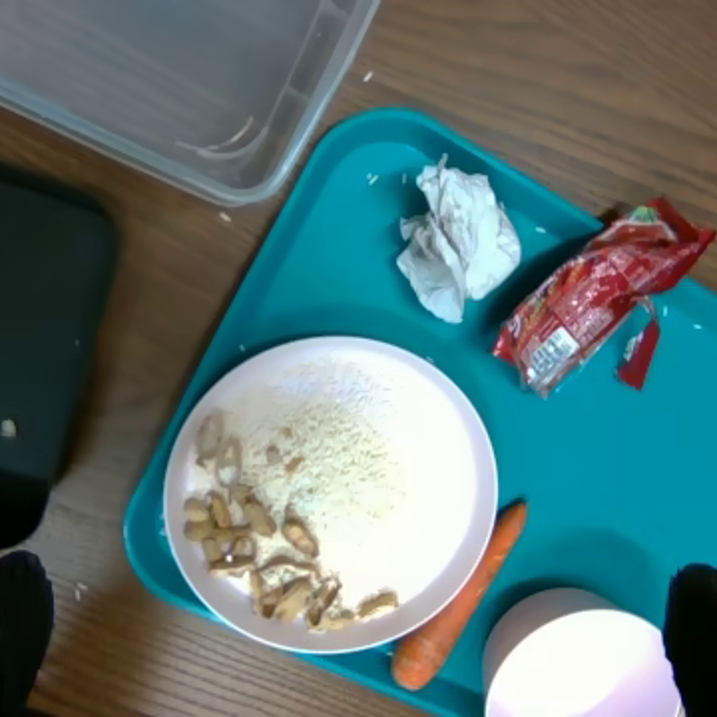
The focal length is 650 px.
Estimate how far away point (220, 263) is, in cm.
35.1
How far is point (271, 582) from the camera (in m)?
0.372
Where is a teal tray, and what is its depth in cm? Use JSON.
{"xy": [640, 467], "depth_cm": 40.2}
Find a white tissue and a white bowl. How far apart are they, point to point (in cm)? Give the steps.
White tissue: at (459, 259), depth ≈ 32.7 cm
White bowl: at (431, 419), depth ≈ 36.9 cm
Difference in the image plane ≈ 8.5 cm
Depth difference = 36.9 − 32.7 = 4.2 cm
Straight-line distance = √(difference in the image plane² + depth difference²) = √(8.5² + 4.2²) = 9.5 cm
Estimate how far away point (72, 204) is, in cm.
33.4
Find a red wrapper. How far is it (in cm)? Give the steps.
Location: (634, 259)
Opposite edges: (537, 390), (699, 228)
Span in pixels = √((699 − 537)² + (390 − 228)²) = 229 px
Actual span ≈ 12.1 cm
Distance = focal length × actual span ÷ span in pixels = 650 × 12.1 ÷ 229 = 34.3 cm
